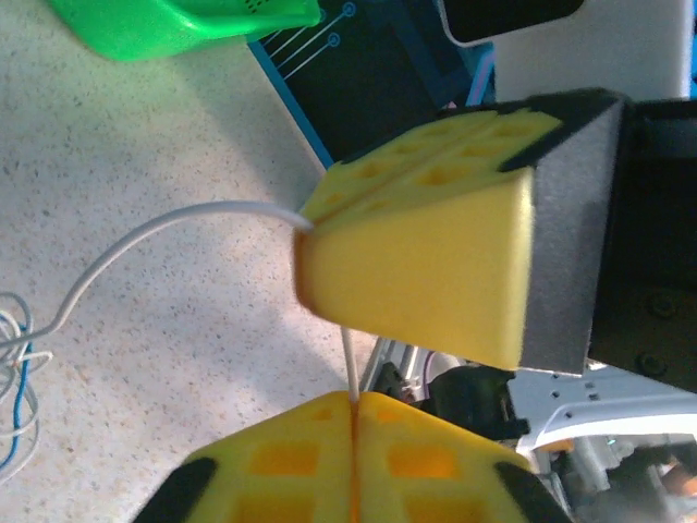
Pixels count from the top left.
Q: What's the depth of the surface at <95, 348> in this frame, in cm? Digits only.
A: 25.5
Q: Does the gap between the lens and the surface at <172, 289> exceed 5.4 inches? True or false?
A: True
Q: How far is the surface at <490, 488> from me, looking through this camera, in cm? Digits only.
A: 5.8
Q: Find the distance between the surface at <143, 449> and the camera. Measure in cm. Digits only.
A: 25.4
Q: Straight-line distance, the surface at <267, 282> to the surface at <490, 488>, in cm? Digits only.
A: 36.6
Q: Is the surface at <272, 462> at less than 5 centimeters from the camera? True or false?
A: False
